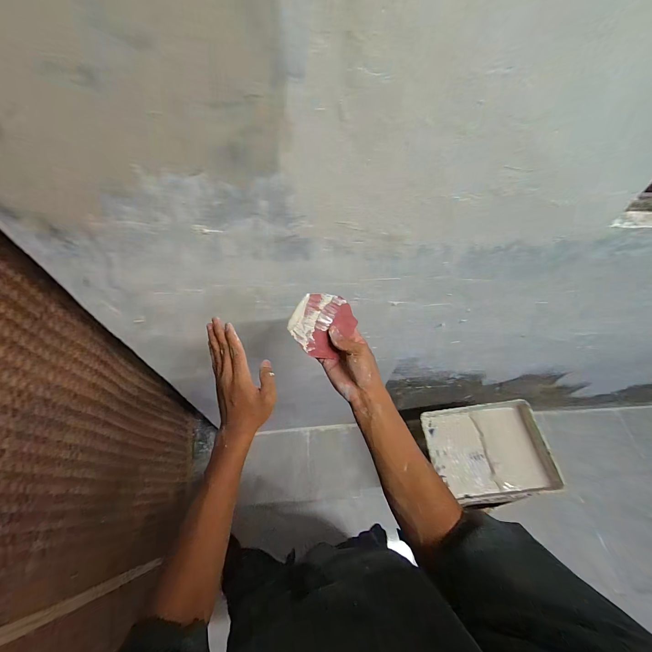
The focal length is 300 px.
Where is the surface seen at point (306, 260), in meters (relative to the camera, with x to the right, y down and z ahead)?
(-0.033, -0.110, 0.502)

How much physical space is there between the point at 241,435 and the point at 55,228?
39.3cm

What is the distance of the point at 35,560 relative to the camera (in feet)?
1.848

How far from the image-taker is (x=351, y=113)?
321 mm

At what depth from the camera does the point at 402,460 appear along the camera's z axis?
0.406 meters

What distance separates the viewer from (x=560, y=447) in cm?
149.8

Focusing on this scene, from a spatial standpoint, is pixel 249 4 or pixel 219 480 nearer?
pixel 249 4

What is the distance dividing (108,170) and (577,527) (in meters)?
1.862

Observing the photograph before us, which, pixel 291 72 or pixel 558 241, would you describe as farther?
pixel 558 241

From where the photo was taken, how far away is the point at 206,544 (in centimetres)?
36.5

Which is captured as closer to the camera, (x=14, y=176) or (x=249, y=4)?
(x=249, y=4)

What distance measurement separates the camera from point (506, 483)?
91.1cm

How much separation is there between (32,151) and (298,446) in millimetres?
1288

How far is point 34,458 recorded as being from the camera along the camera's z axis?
0.571 meters

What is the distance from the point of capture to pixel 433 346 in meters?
0.811

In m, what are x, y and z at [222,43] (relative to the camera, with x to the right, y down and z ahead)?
(-0.093, -0.254, 0.267)

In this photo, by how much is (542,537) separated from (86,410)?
172.3cm

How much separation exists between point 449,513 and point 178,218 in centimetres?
52.5

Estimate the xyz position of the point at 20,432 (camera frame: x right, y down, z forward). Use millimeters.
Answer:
(-561, 195, 546)

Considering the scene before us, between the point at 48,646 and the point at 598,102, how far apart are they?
121.7 cm

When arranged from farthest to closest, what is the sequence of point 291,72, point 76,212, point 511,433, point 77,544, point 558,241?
point 511,433 > point 77,544 > point 558,241 > point 76,212 > point 291,72

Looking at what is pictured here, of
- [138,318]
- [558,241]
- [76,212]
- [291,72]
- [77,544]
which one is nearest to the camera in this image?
[291,72]

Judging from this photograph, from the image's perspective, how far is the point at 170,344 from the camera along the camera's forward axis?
0.678 m
